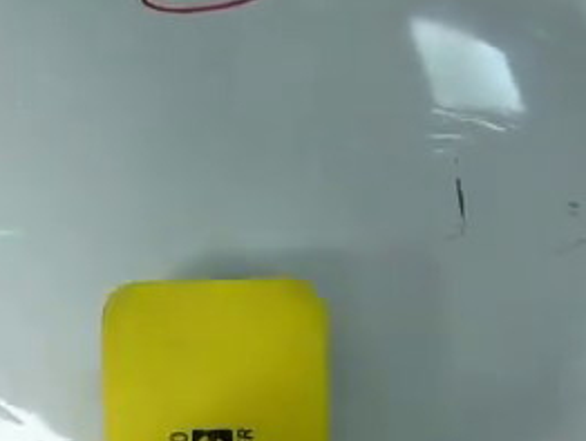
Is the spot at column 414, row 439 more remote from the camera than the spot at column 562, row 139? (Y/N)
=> N
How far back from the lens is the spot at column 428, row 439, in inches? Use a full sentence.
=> The image puts the spot at column 428, row 439 at a depth of 4.7 in.
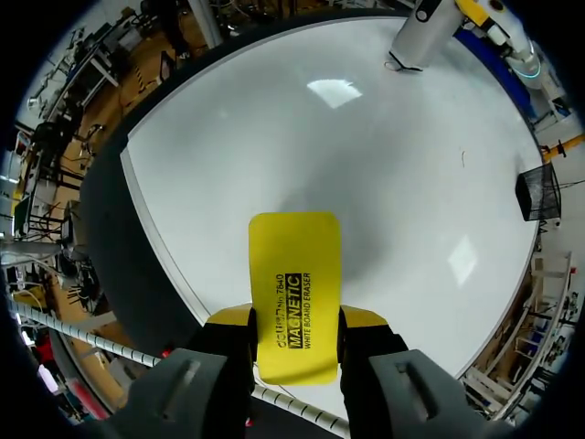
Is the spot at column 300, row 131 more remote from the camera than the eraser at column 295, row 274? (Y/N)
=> Y
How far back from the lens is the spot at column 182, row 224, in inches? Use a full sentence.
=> The image puts the spot at column 182, row 224 at a depth of 6.4 in.
